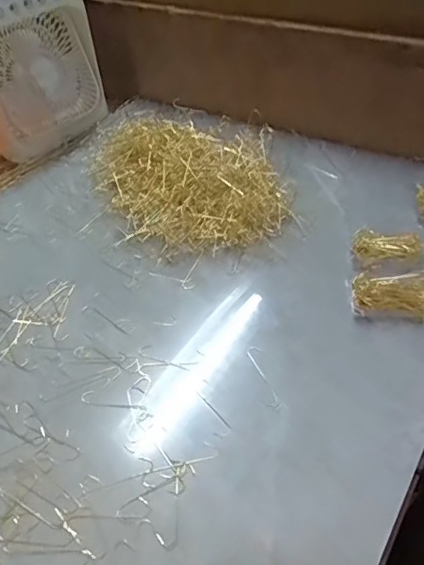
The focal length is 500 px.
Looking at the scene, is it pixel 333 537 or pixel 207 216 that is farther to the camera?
pixel 207 216

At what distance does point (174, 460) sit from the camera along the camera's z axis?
1.286 feet

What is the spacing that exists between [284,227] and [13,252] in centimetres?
32.8

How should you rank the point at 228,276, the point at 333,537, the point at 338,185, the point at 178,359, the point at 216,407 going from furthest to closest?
the point at 338,185 → the point at 228,276 → the point at 178,359 → the point at 216,407 → the point at 333,537

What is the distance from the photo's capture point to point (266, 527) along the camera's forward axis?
35.8 centimetres

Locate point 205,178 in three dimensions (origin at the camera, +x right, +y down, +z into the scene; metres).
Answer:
(-0.009, -0.127, 0.619)

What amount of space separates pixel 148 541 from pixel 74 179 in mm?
514

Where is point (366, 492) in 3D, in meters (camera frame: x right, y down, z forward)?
(0.115, 0.157, 0.374)

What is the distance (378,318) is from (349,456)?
144 millimetres

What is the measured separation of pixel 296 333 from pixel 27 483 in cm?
27.1

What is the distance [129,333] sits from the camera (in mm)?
497

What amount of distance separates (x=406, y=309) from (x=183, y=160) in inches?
12.52

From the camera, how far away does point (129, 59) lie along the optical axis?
87.7cm

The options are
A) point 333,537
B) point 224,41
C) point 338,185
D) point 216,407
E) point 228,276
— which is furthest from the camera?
point 224,41

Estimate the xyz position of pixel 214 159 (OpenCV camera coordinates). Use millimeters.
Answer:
(3, -156, 642)

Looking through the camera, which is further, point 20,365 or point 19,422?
point 20,365

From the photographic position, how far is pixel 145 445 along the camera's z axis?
1.328 feet

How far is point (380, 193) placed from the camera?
2.084 ft

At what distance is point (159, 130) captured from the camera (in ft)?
2.254

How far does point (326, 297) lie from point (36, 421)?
0.301m

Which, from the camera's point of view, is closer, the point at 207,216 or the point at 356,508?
the point at 356,508

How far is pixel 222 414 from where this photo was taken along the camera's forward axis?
0.420 metres

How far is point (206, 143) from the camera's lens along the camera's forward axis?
66.7 centimetres
